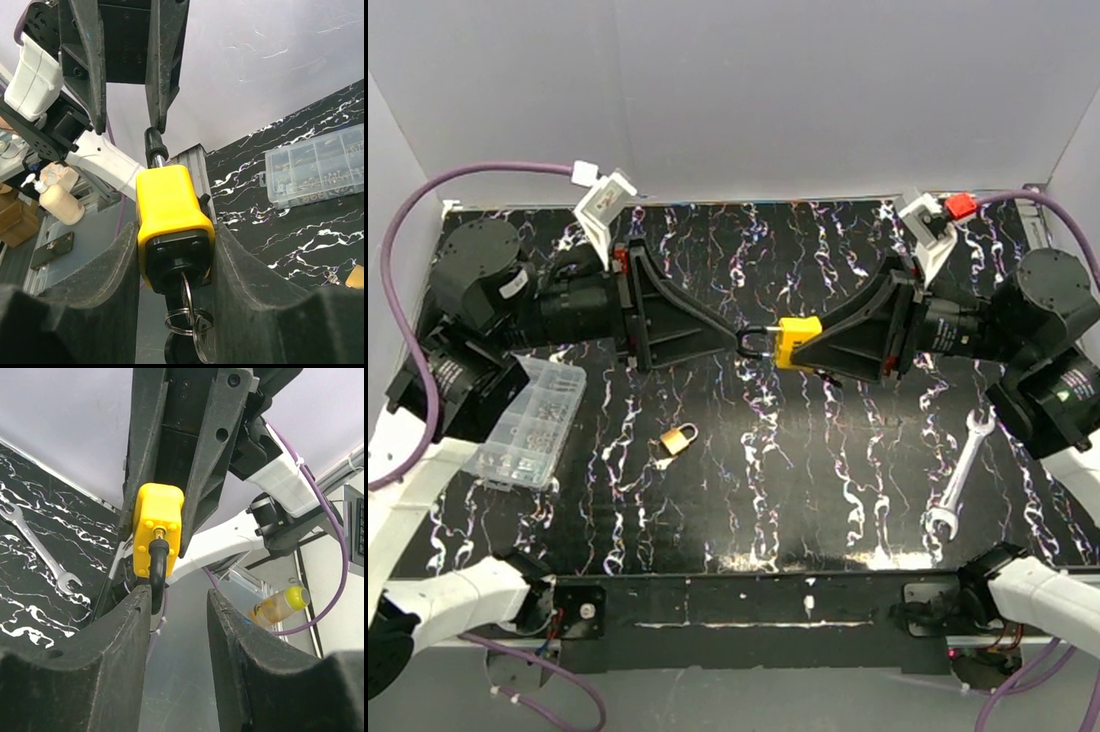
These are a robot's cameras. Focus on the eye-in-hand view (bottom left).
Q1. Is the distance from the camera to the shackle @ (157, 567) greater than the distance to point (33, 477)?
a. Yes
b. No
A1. b

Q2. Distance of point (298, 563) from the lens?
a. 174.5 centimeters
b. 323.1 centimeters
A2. b

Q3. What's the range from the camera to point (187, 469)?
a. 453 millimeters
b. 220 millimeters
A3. b

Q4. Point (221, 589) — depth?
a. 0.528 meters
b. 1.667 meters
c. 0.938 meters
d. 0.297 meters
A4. c

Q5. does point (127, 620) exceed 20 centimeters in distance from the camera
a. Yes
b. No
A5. b

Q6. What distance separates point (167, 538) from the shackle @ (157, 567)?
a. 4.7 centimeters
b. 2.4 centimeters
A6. b

